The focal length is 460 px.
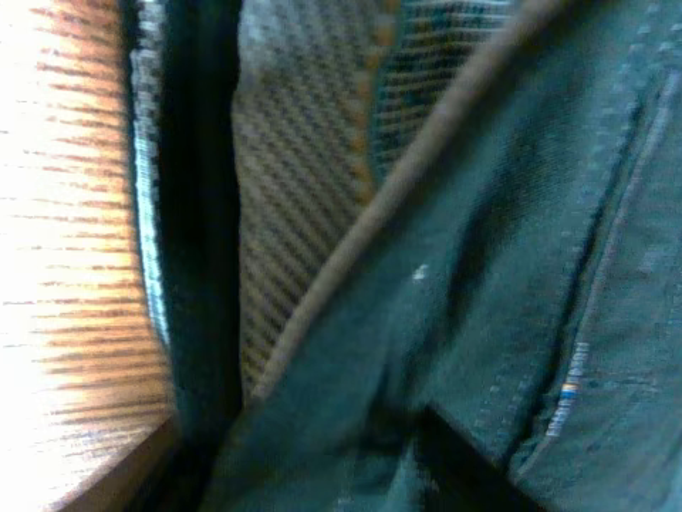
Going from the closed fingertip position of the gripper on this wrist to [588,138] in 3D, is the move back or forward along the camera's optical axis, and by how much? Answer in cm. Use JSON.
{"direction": "forward", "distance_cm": 2.3}

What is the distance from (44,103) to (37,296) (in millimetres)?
31

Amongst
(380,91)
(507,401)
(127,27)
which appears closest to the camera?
(127,27)

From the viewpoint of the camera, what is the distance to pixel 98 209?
70 millimetres

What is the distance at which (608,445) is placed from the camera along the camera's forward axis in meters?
0.204

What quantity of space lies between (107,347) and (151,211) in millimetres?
28

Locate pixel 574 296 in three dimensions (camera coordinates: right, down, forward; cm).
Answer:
(7.2, 1.2, 14.6)

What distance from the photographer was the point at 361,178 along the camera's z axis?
0.285 feet

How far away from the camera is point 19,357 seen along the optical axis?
74mm

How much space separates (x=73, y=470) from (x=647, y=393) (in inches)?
8.54

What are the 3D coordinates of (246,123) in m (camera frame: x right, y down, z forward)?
(-0.015, -0.021, 0.073)

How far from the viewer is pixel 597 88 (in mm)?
111

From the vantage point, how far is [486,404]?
0.479ft

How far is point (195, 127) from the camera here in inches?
2.75

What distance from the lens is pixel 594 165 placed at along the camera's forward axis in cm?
12.4

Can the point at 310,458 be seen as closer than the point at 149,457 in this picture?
No

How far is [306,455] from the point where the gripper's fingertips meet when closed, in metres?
0.009

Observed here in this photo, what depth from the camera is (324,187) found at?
84mm

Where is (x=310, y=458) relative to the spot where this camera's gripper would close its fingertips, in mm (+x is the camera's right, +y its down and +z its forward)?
(1, 10, 4)

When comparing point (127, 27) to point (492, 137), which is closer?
point (127, 27)

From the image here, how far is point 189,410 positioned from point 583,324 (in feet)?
0.426

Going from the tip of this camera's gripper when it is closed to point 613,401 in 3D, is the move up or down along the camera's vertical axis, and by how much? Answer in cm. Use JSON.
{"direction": "down", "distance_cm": 2.5}

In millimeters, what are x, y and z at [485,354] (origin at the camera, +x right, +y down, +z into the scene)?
(41, 28, 133)

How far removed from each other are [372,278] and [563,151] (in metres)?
0.059

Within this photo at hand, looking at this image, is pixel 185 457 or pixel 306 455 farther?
pixel 306 455

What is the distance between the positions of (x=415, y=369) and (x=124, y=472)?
72 millimetres

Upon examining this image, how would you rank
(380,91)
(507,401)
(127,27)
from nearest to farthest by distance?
(127,27)
(380,91)
(507,401)
